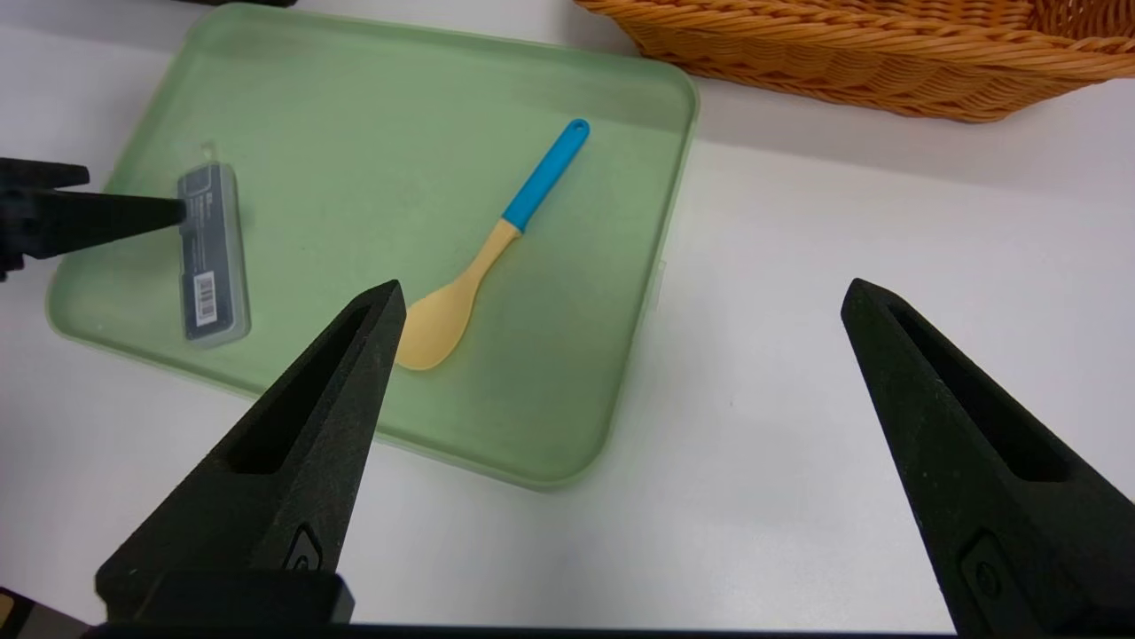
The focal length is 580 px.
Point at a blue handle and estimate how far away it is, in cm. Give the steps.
Position in the image: (561, 153)
Edges: (512, 223), (583, 119)
Apparent size = sqrt((583 - 512)**2 + (223 - 119)**2) = 126 px
Physical size ~ 7.8 cm
Distance = focal length * physical size / apparent size = 580 * 7.8 / 126 = 35.9 cm
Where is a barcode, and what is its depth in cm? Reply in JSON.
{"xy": [202, 280], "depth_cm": 35.5}
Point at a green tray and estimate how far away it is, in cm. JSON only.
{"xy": [384, 125], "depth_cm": 39.0}
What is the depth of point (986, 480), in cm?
7.2
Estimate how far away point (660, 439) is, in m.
0.30
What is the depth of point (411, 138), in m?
0.38
